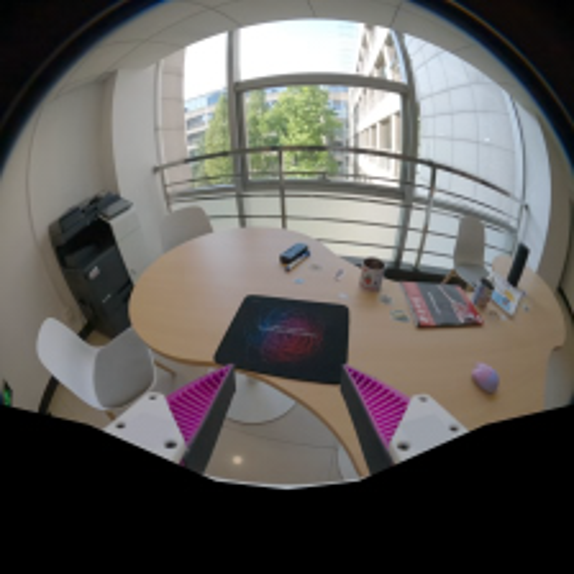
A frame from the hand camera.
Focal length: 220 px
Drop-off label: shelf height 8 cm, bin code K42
(1) Find the depth of the spot at (298,175). [m] Tell me briefly.
Solution: The camera is 1.77m from the spot at (298,175).
(2) which of the spot at (188,406) and the spot at (293,119) does the camera see from farther away
Tell me briefly.
Solution: The farther one is the spot at (293,119).
(3) Which one's further back, the round table at (219,288) or the spot at (429,219)? Tell me briefly.
Solution: That would be the spot at (429,219).
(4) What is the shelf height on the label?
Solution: The shelf height on the label is 8 cm.
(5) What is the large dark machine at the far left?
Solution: A printer or copier
(6) Depth estimate for the spot at (265,201), please. [m] Tell me briefly.
Solution: Around 1.98m.
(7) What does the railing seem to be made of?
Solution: The railing seems to be made of metal.
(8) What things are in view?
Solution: Table, chairs, printer, black mat, mug, book, window, railing, gripper fingers
